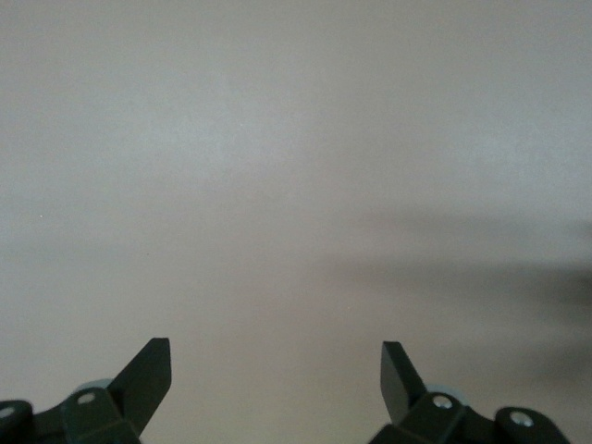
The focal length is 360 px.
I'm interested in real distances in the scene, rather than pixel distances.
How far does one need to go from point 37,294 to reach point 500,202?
80.4 centimetres

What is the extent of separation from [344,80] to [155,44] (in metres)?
0.305

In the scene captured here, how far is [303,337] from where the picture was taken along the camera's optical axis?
0.612 m

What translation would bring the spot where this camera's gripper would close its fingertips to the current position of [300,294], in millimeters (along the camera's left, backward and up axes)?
(-12, -438, -53)

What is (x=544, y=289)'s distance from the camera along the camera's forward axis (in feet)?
1.882

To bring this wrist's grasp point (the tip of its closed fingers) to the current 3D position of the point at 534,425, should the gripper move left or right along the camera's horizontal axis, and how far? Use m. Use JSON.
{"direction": "right", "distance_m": 0.072}

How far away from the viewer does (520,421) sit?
95 millimetres

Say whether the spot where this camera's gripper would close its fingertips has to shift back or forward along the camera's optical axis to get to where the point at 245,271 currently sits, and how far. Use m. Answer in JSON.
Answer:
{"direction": "forward", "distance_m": 0.439}

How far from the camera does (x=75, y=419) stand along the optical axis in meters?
0.095

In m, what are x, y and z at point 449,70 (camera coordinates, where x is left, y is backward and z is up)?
(-0.229, -0.542, 0.236)

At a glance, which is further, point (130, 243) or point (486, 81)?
point (130, 243)

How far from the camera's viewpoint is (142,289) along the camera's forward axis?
61.9cm

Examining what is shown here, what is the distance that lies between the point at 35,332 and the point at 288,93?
615mm

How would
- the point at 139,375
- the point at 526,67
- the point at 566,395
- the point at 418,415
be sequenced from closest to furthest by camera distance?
the point at 418,415 < the point at 139,375 < the point at 526,67 < the point at 566,395

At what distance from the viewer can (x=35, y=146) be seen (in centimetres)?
59.9

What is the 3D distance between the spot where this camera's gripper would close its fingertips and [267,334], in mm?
470

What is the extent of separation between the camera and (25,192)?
0.610 m

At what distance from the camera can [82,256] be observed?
2.031 feet

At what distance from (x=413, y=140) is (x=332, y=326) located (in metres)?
0.330

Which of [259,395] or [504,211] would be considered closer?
[504,211]

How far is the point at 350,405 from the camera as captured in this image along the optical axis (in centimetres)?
62.2

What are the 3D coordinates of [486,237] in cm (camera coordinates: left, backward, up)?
(-29.9, -57.0, -1.8)

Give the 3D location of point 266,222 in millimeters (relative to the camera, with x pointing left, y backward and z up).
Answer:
(53, -590, 6)

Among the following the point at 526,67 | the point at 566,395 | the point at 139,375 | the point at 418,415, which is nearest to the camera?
the point at 418,415

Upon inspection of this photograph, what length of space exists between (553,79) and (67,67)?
2.497 feet

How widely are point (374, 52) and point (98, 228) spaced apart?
0.537m
